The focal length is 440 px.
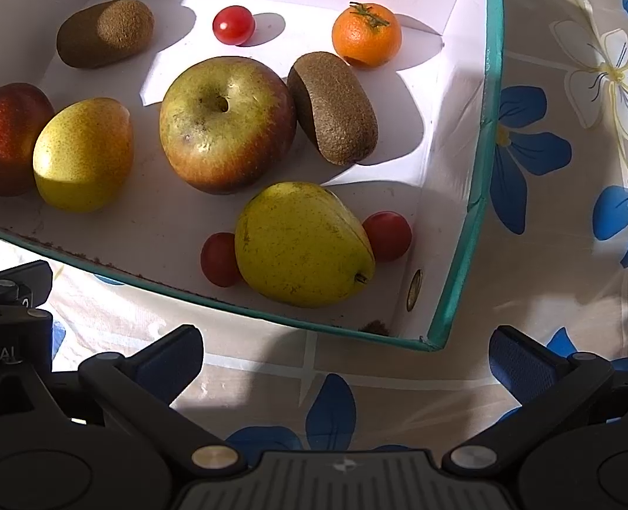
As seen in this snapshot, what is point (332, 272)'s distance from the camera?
17.4 cm

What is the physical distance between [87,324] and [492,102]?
0.239 m

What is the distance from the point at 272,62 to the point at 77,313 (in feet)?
0.642

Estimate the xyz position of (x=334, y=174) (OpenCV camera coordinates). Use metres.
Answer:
(0.011, -0.045, 0.243)

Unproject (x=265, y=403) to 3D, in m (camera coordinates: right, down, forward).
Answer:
(-0.026, 0.080, 0.225)

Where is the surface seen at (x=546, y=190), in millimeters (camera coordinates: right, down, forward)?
(141, -38, 238)

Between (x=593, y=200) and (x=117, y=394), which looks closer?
(x=117, y=394)

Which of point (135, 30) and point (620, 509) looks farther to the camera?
point (135, 30)

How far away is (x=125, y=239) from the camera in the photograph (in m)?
0.240

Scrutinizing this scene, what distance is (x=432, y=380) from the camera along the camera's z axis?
0.732 ft

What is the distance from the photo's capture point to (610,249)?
8.96 inches

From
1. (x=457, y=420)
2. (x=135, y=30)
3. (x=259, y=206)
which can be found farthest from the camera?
(x=135, y=30)

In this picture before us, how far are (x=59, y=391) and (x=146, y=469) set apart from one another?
0.128 ft

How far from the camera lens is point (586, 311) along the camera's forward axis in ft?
0.735

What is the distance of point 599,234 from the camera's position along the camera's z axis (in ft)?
0.757

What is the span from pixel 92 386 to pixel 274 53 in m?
0.240

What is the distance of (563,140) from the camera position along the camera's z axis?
9.57 inches

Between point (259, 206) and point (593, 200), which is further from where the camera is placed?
point (593, 200)

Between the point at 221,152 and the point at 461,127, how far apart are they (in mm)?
107

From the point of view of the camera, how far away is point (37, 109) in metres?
0.211

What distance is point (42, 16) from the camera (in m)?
0.235

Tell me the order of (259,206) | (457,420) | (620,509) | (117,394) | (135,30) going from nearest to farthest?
(620,509), (117,394), (259,206), (457,420), (135,30)

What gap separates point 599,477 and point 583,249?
9.00 inches
